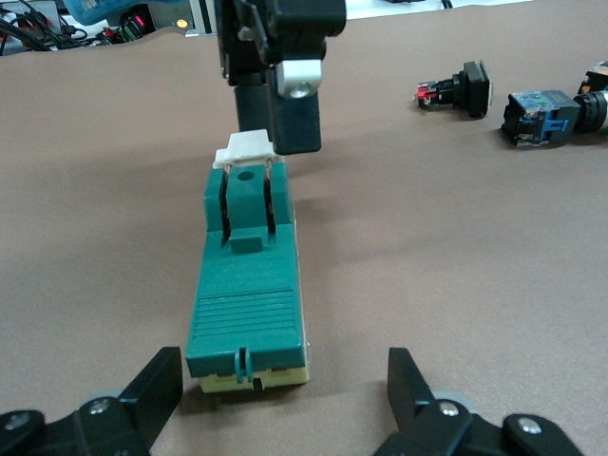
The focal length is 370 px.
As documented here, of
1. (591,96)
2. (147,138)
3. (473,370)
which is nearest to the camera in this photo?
(473,370)

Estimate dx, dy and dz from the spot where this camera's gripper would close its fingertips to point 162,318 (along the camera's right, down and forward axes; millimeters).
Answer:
(-61, -20, 16)

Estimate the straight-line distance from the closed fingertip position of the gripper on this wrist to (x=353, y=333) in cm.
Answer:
3.6

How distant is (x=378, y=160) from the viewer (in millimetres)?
280

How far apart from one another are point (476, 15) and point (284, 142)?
60.4cm

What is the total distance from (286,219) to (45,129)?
0.329m

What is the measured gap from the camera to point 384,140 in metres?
0.303

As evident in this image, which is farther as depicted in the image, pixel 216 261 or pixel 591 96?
pixel 591 96

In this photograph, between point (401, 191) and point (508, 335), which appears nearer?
point (508, 335)

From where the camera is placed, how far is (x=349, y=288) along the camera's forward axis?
0.188 metres

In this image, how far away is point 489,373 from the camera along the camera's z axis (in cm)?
14.8

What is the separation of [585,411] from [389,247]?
0.356ft

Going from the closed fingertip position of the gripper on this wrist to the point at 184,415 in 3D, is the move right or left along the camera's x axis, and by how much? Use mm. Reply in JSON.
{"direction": "left", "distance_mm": 38}

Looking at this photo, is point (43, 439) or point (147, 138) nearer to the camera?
point (43, 439)

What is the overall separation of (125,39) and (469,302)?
2.370 feet

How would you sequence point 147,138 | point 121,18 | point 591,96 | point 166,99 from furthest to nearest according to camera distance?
1. point 121,18
2. point 166,99
3. point 147,138
4. point 591,96

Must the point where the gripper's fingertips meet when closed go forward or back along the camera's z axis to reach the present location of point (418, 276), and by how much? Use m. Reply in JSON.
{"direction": "forward", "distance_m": 0.026}

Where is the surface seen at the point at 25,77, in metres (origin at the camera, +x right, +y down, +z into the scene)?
(-0.392, -0.215, 0.508)

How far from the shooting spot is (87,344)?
17.2cm

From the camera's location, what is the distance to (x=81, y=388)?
0.155m

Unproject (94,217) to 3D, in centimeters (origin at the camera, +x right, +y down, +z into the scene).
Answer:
(-14.4, -1.0, 24.8)

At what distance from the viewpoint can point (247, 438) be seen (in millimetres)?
136

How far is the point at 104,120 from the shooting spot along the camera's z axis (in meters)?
0.375

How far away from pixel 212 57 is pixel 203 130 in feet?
0.787

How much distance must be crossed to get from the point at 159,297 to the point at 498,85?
0.375 meters

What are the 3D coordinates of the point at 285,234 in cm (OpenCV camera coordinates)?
(-1.0, 0.1, 17.5)

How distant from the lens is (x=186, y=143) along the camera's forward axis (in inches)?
12.66
